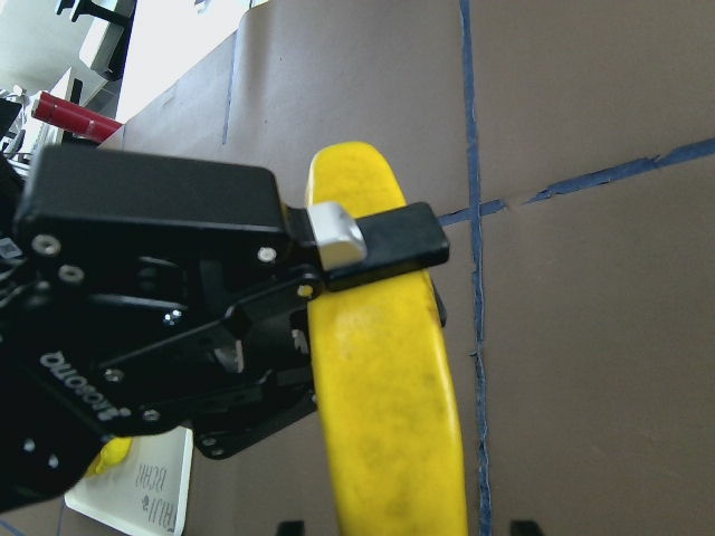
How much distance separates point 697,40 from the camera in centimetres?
31.8

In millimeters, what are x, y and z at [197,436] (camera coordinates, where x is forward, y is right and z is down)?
(182, -57, 60)

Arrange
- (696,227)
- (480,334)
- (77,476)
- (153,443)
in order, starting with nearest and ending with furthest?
(77,476) < (696,227) < (480,334) < (153,443)

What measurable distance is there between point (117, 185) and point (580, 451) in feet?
0.998

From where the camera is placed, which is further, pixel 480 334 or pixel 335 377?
pixel 480 334

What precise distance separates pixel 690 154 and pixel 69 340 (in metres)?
0.335

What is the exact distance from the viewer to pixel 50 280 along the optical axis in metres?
0.120

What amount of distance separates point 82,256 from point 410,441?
0.086 m

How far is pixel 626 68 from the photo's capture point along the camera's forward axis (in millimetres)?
347

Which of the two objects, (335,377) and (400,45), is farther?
(400,45)

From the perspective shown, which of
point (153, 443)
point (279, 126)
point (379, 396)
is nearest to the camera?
point (379, 396)

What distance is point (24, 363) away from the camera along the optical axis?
13.8cm

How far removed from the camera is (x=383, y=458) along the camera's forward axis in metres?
0.119

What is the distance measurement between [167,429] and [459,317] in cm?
26.5

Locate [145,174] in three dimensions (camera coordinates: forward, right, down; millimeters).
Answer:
(120, -50, -21)

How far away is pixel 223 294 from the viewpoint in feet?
0.443

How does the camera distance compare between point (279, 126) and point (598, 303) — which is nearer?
point (598, 303)

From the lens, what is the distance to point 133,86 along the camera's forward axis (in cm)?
138.1

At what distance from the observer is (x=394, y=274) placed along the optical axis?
0.138 m

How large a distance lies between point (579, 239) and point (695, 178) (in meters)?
0.074

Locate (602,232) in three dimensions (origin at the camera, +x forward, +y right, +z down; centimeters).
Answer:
(33.4, 15.8, -2.2)

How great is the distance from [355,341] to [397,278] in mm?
20

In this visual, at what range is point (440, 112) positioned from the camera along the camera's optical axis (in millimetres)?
456
